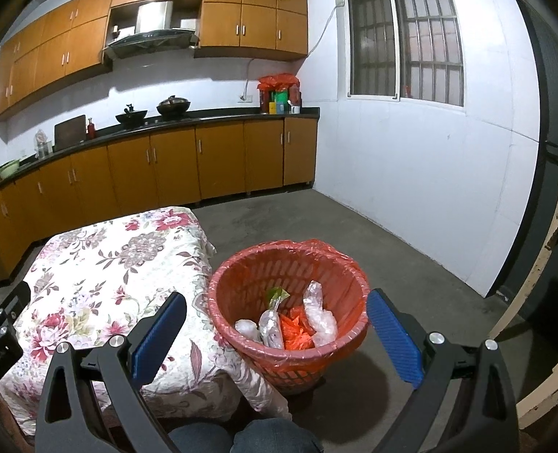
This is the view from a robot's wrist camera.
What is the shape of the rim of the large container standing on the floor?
The rim of the container is round.
So how much further back is the spot at (350, 199) than the red basket located at (241, 280), then? Answer in m. Format: JSON
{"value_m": 1.48}
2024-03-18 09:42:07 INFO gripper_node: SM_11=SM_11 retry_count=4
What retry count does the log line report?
The log line reports a retry count of 4.
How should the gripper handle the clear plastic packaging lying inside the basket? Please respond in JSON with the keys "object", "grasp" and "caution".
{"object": "clear plastic packaging", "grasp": "pinch it gently from above", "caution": "lift slowly, as it may deform or catch on neighbouring items"}
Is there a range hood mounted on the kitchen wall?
Yes, a range hood is mounted on the wall above the counter.
